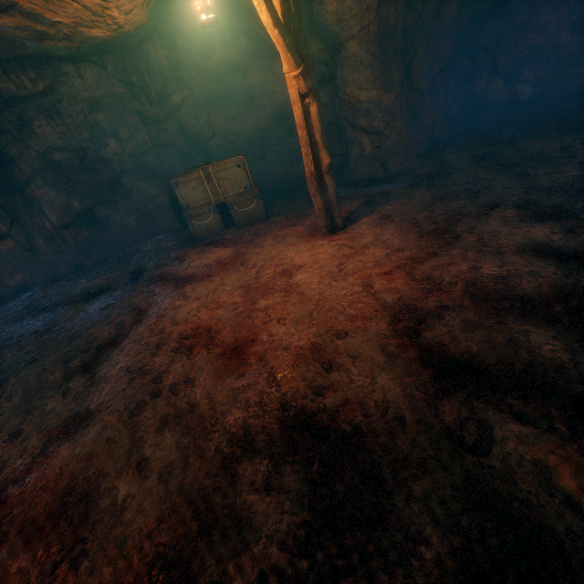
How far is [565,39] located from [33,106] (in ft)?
60.1

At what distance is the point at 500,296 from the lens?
335 centimetres

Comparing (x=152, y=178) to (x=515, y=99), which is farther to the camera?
(x=515, y=99)

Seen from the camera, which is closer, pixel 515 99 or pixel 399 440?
pixel 399 440

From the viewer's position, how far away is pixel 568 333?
106 inches

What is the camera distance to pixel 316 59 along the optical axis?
8.73 m

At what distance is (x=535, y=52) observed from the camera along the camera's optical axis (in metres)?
11.7

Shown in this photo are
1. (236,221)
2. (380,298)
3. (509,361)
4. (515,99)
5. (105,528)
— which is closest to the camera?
(105,528)

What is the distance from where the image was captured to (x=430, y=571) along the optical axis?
1636 millimetres

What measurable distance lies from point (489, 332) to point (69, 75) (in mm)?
11363

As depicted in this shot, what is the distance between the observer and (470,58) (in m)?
12.7

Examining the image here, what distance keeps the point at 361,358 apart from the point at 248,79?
10.5 meters

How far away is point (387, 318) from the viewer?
138 inches

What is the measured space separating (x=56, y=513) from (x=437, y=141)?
1259 centimetres

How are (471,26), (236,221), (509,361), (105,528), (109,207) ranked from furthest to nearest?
(471,26), (109,207), (236,221), (509,361), (105,528)

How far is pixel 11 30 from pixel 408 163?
8.90 m

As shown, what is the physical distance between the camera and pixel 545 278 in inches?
133

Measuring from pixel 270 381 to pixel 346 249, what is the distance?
2.95 m

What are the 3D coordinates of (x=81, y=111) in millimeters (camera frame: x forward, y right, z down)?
(8938, -6438, -5516)

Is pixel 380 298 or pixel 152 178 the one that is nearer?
pixel 380 298

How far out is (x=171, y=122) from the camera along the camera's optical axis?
10.2m

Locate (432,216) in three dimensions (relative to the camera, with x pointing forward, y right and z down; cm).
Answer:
(551, 264, -142)

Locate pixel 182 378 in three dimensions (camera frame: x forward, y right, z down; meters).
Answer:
(3.41, -1.27, 1.01)
